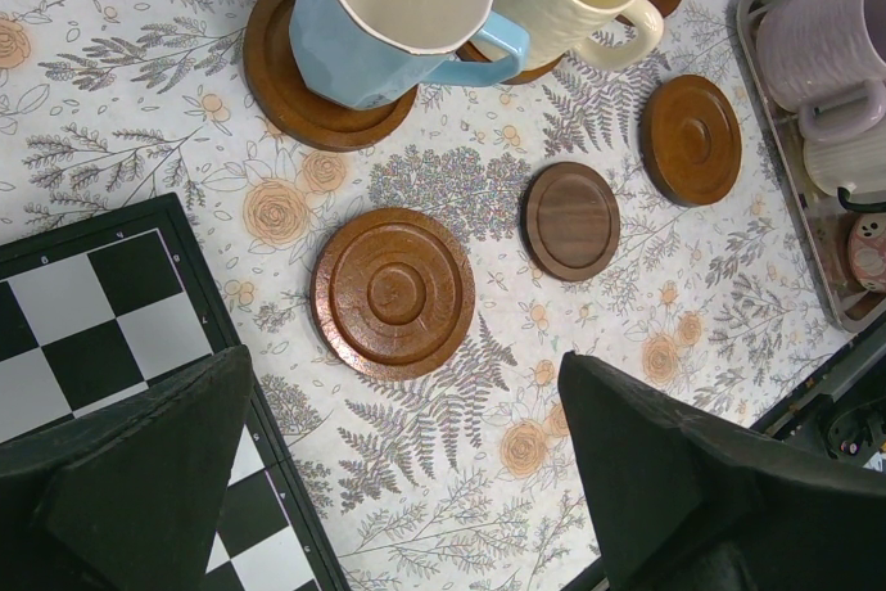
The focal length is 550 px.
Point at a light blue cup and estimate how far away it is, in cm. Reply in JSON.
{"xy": [361, 49], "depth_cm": 24.7}
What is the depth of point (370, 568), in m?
0.352
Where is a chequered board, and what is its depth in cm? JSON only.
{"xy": [36, 337], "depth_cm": 26.5}
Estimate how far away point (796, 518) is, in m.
0.062
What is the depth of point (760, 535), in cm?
6.8
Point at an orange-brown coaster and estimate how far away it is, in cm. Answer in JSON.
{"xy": [690, 129], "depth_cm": 46.2}
